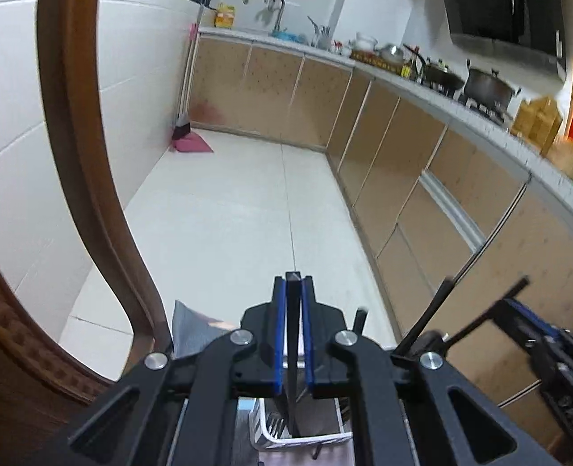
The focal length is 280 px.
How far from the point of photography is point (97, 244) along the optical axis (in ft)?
0.602

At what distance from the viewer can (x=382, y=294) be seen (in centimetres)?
110.2

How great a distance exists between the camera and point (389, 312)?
1.021 meters

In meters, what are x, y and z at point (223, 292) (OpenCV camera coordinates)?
(-0.227, 0.217, 0.967)

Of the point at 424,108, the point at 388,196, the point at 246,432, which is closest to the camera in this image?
the point at 246,432

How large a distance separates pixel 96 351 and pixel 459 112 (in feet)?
4.584

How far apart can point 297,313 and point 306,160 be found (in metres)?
1.965

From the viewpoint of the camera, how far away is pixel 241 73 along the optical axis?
1.704 meters

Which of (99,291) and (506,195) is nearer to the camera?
(506,195)

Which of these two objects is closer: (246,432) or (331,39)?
(246,432)

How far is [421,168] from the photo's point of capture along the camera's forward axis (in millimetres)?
941

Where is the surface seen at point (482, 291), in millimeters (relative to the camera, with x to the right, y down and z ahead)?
(529, 168, 598)

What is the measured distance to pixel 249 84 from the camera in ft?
5.804

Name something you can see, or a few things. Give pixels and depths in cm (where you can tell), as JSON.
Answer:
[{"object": "kitchen counter", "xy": [476, 127], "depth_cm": 63.8}, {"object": "white slotted utensil basket", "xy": [303, 438]}, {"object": "black chopstick", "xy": [291, 357]}]

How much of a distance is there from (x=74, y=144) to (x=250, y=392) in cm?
17.3

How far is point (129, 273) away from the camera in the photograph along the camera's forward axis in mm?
223

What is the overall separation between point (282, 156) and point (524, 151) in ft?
5.366

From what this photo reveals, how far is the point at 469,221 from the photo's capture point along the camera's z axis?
67.9 cm
